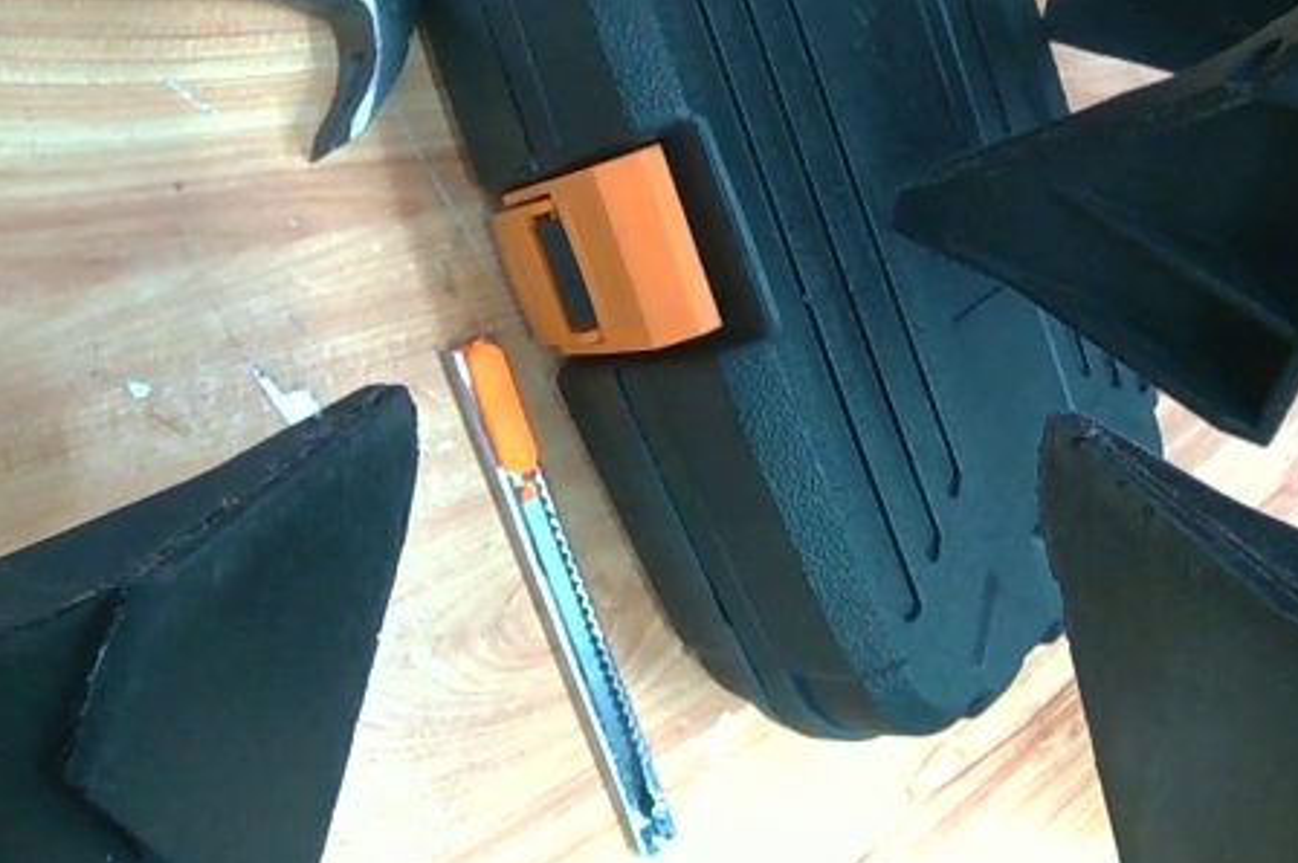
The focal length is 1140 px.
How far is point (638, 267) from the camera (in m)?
0.213
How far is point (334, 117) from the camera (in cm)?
22.6
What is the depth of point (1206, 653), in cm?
9.5
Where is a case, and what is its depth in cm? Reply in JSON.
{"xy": [769, 73], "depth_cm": 21.9}
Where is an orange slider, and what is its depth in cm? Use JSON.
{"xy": [557, 592], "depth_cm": 24.7}
